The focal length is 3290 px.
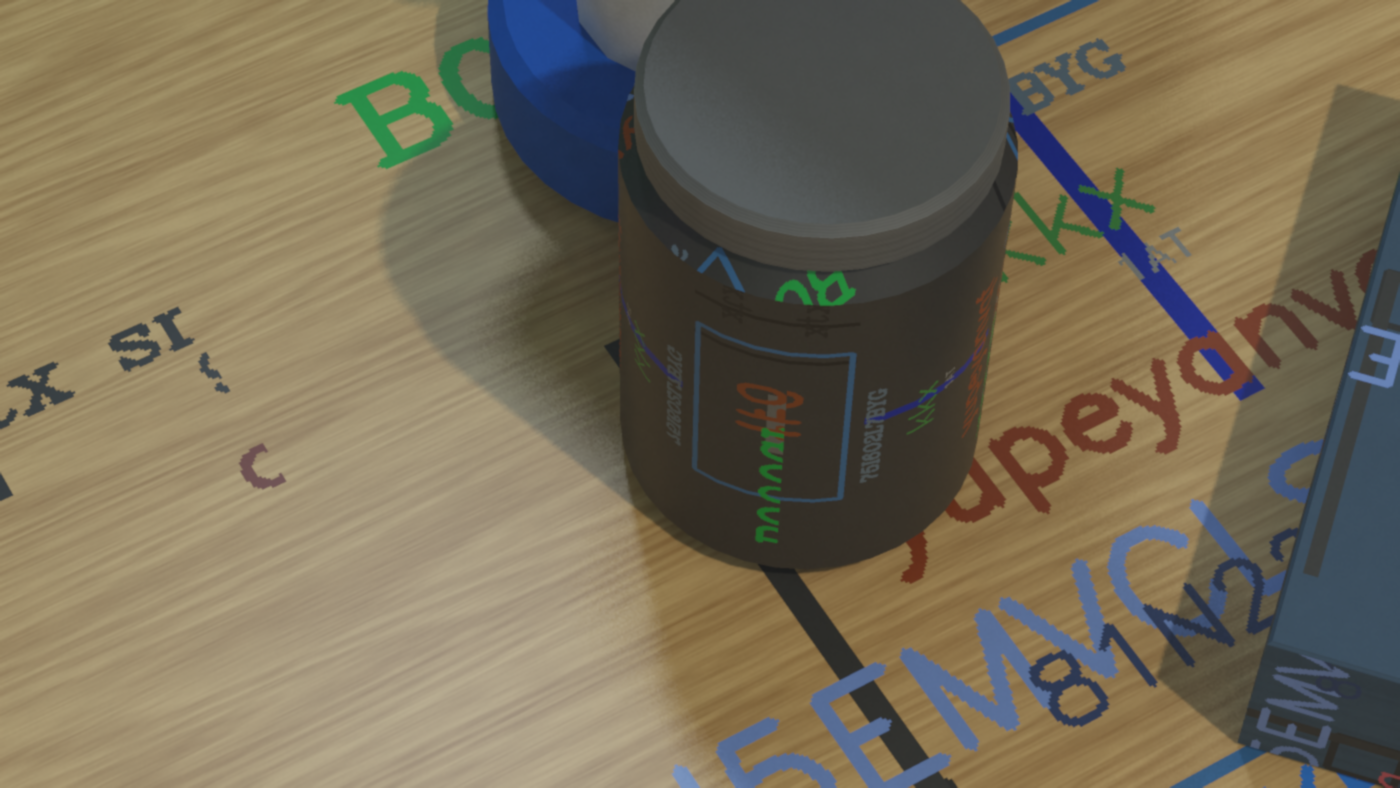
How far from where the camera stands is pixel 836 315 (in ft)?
2.21

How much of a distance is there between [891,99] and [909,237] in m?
0.03

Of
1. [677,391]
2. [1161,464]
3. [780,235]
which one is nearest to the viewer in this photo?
[780,235]

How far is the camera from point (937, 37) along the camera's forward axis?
2.251ft

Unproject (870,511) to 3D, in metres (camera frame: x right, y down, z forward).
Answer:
(0.038, 0.026, 0.738)

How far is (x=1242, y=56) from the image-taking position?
85.2 cm

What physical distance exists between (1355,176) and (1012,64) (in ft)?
0.30

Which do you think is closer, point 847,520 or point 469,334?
point 847,520

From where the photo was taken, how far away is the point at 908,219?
66.0 cm

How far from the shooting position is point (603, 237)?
81.5cm

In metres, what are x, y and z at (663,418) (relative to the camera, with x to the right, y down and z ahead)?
(-0.008, 0.005, 0.730)

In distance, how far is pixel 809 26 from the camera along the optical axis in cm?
68.7

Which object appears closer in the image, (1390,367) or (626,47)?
(1390,367)

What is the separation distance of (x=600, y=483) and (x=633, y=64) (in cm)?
10.4

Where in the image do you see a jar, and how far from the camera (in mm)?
[810,268], 666 mm

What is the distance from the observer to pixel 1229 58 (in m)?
0.85

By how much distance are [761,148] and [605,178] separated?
13.7 cm

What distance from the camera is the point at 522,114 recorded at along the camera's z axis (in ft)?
2.65
